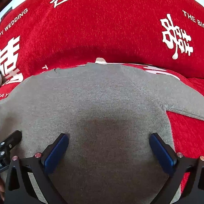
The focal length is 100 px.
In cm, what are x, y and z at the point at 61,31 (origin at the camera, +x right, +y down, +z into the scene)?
(-14.9, -25.3, 25.3)

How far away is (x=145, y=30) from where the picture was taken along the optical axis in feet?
0.765

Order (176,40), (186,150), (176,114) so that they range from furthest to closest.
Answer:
(176,40)
(176,114)
(186,150)

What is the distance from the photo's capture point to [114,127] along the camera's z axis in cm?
11.7

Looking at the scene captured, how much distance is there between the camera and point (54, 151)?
0.073 m

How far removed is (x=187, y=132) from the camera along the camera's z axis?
100 millimetres

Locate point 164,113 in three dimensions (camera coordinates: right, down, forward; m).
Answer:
(0.089, 0.015, 0.116)

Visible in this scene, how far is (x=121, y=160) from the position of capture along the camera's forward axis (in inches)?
3.40

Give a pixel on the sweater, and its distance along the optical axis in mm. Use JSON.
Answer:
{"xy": [103, 97], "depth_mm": 162}

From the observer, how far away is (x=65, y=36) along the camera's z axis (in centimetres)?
26.2

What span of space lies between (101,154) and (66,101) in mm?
106

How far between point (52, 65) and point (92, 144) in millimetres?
383

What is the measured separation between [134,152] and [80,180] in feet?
0.213

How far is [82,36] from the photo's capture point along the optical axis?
0.260m

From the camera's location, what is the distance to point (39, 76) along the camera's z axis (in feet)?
0.912

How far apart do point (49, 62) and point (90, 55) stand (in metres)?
0.181

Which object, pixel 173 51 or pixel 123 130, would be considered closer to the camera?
pixel 123 130

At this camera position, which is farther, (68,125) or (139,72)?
(139,72)
